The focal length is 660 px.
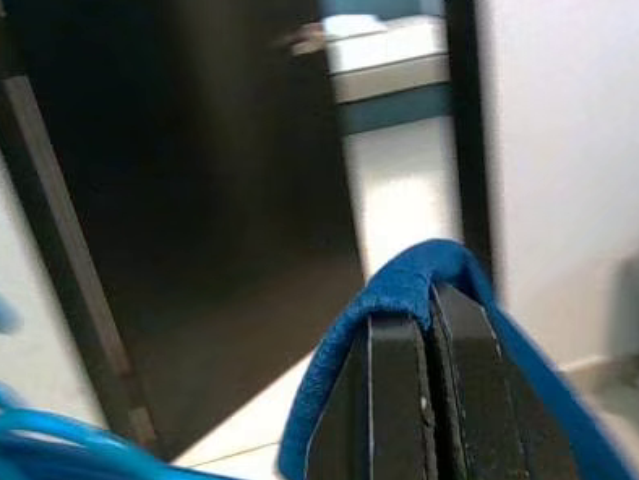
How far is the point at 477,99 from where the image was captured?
1063mm

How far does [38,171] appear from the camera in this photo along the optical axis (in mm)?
1042

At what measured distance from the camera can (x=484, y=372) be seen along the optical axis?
80 mm

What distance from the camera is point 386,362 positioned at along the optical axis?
0.082 m

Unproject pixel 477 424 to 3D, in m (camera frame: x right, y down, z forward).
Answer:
(0.018, 0.021, 0.074)

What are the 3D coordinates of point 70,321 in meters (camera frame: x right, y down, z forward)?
(-0.416, 0.136, 1.131)

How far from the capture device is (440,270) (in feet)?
0.350

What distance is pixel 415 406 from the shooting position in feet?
0.250

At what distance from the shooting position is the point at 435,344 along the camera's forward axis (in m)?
0.088

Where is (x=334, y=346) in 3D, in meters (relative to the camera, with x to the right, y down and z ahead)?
(0.002, 0.016, 0.099)

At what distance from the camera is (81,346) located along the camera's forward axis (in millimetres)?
1160

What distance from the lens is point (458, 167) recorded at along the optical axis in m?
1.198
